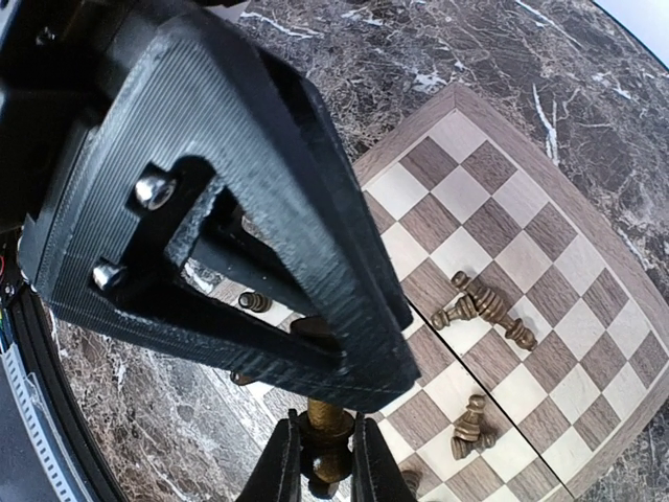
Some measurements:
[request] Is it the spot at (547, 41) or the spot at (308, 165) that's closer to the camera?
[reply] the spot at (308, 165)
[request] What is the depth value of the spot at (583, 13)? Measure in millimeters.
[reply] about 250 millimetres
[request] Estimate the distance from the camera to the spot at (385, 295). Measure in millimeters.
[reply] about 96 millimetres
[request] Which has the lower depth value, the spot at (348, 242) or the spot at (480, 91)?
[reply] the spot at (348, 242)
